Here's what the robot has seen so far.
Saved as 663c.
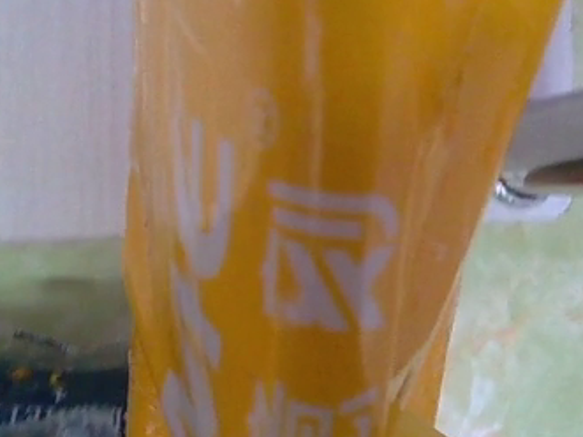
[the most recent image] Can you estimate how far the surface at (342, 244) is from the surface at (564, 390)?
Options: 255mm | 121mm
255mm
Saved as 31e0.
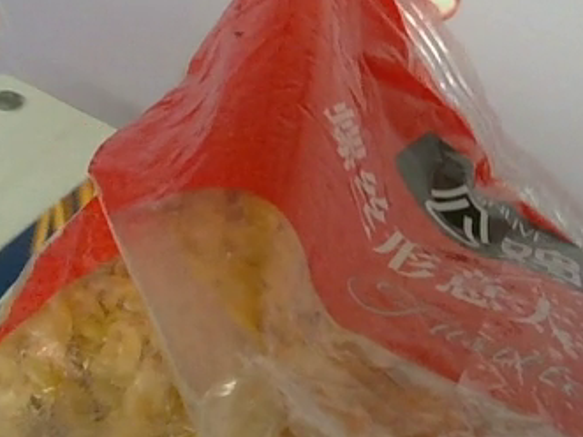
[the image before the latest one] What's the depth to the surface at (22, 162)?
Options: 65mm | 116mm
116mm
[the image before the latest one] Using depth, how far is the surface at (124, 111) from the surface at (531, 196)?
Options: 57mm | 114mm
114mm
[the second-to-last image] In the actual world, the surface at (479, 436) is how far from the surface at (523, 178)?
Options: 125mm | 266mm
125mm
